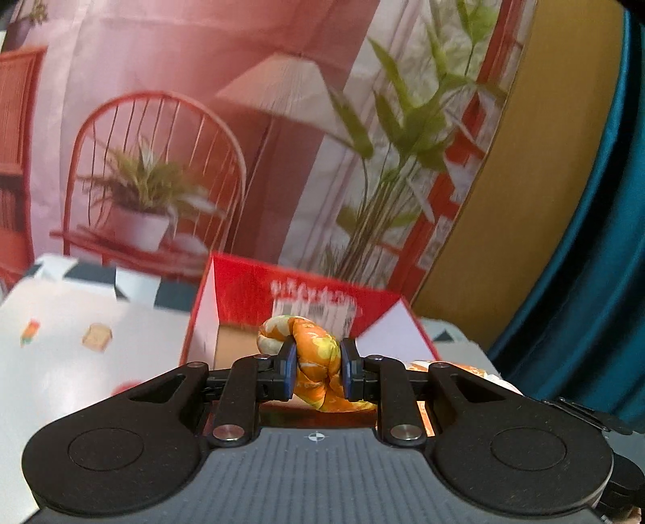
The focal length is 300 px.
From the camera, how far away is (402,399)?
0.244 feet

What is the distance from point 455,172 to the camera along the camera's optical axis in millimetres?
637

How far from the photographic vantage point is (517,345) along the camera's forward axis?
2.230ft

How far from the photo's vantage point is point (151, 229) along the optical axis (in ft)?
1.88

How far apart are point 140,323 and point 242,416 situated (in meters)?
0.41

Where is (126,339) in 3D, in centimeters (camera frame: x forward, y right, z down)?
(35.5, -27.0, 9.6)

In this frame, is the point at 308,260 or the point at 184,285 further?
the point at 308,260

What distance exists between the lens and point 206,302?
1.132 ft

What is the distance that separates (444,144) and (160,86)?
608 mm

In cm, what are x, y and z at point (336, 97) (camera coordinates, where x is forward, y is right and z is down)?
(51.0, 3.6, -33.5)

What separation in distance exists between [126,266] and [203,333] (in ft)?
1.42

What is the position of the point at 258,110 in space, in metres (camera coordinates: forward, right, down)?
(0.499, -0.112, -0.301)

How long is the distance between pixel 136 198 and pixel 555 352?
951 mm

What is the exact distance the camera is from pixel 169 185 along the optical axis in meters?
0.54

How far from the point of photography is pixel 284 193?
603 millimetres

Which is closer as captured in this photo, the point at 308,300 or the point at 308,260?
the point at 308,300

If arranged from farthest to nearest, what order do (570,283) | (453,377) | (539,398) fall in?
(570,283) > (539,398) > (453,377)

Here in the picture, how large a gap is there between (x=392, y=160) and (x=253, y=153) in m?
0.29

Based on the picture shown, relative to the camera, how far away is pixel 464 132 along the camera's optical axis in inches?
23.00

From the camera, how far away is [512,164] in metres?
0.60

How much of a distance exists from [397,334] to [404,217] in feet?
1.10

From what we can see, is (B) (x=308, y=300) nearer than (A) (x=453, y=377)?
No

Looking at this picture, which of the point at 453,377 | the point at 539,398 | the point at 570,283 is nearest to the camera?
the point at 453,377
